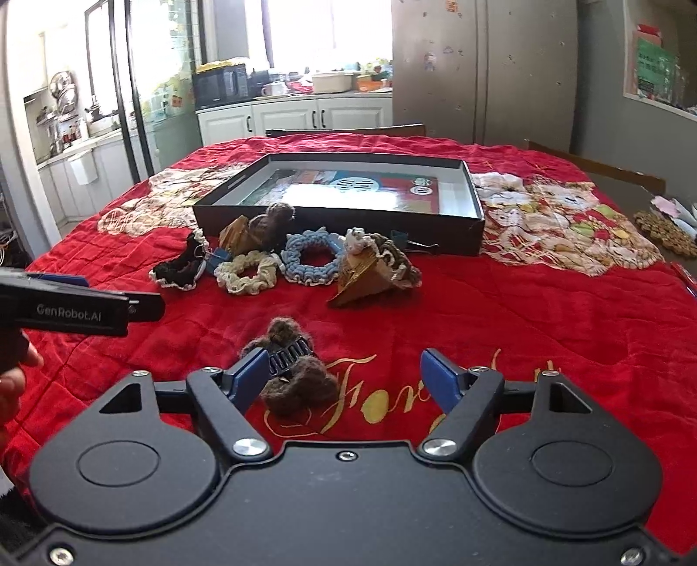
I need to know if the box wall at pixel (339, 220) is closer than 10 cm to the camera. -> No
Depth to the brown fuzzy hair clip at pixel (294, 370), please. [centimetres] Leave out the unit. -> 17.5
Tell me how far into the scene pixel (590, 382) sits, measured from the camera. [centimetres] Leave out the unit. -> 16.7
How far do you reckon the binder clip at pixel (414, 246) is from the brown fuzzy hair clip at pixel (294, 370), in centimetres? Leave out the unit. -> 18.0
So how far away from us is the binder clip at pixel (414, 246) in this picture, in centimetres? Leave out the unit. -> 30.5
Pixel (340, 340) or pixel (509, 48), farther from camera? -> pixel (509, 48)
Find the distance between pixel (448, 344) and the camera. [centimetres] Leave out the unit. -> 21.4
